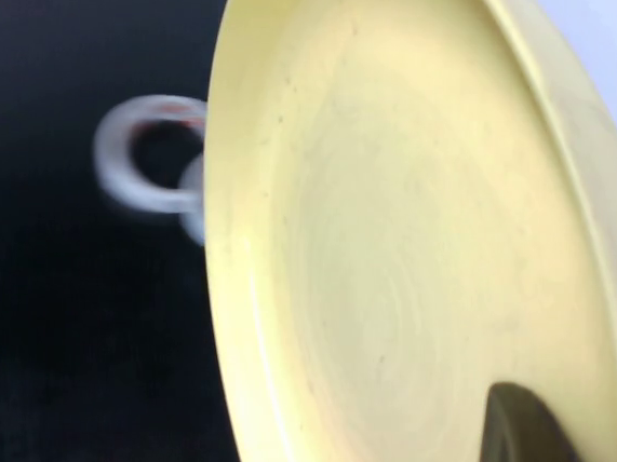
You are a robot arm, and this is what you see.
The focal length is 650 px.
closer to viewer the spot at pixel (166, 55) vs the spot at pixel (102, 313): spot at pixel (102, 313)
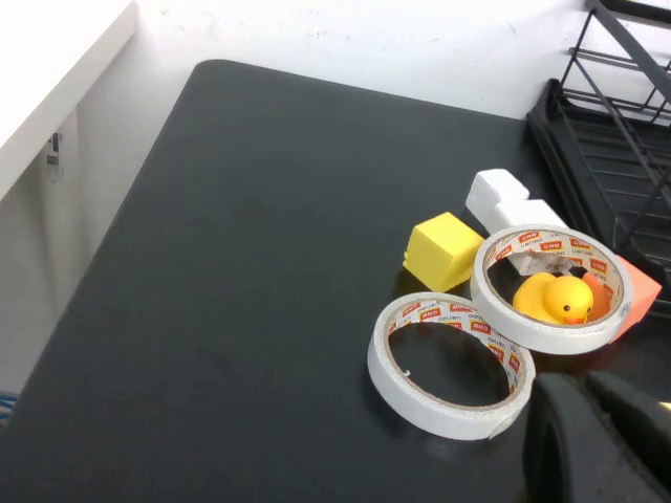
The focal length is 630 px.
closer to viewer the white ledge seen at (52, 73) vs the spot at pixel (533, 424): spot at pixel (533, 424)
